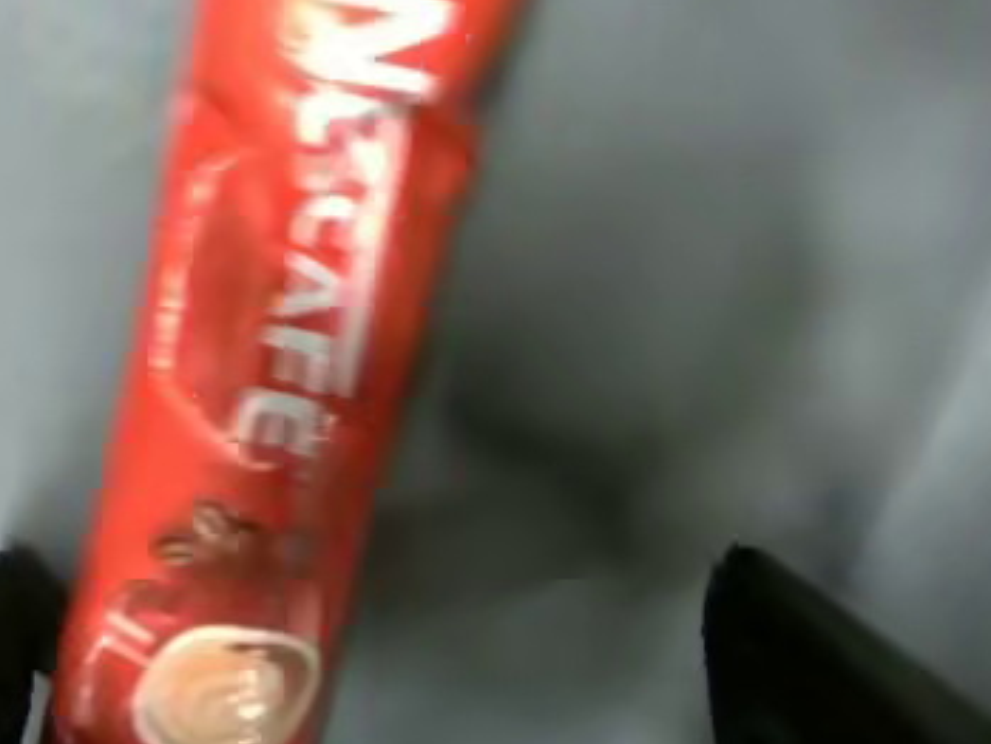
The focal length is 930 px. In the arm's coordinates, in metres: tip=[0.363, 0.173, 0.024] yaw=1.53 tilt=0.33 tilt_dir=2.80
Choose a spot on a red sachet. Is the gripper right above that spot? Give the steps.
Red sachet: at (291, 302)
Where the gripper would land: (364, 579)
Offset right in the image ≈ -0.007 m
Offset up in the image ≈ 0.034 m
Image right, in the arm's axes = (cos(yaw), sin(yaw)) = (cos(1.53), sin(1.53)) = (0.041, 0.999)
Image up, in the arm's axes = (-sin(yaw), cos(yaw)) = (-0.999, 0.041)
Move = offset right * image right + offset up * image up = -0.007 * (0.041, 0.999) + 0.034 * (-0.999, 0.041) = (-0.034, -0.006) m
Goal = tip + move = (0.363, 0.173) + (-0.034, -0.006) = (0.329, 0.167) m
Length of the move = sqrt((-0.034)^2 + (-0.006)^2) = 0.035 m
Lined up (within 0.02 m)? 0.035 >= 0.02, so no
